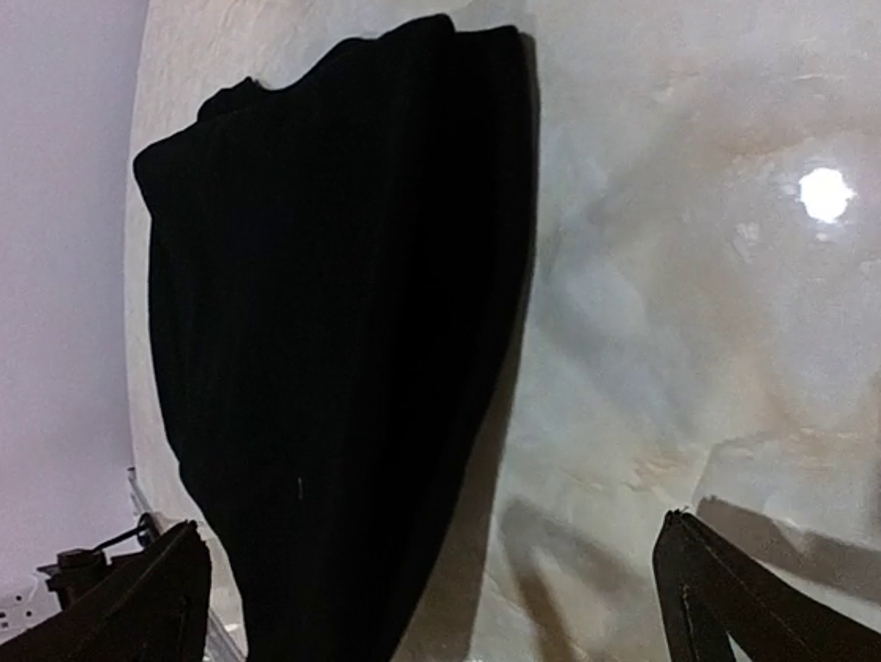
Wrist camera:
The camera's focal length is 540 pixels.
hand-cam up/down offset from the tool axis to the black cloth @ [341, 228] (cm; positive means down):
-3.0
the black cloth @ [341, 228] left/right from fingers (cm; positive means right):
-2.9
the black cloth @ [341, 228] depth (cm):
17.4
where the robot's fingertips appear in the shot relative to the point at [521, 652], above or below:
above
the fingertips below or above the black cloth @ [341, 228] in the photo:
below
